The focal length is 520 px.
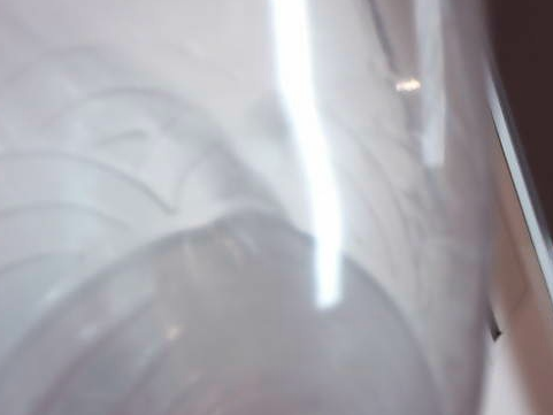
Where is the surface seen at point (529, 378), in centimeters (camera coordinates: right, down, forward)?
(24.2, 16.4, 48.5)

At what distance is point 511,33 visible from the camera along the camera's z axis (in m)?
0.47

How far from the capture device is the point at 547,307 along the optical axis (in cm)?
54.5

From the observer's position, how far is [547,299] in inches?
21.59

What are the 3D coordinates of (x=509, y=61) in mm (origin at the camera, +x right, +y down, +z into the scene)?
(214, -134, 476)

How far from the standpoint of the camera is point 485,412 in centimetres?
41.5

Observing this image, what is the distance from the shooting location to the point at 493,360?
0.44 meters

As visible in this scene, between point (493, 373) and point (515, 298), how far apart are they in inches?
3.48

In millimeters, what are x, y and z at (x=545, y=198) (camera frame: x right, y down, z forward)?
(265, -9, 504)

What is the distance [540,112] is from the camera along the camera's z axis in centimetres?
47.4

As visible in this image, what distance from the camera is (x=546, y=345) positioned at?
20.77 inches

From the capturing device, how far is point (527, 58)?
46.3cm

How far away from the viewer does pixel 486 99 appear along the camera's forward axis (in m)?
0.49
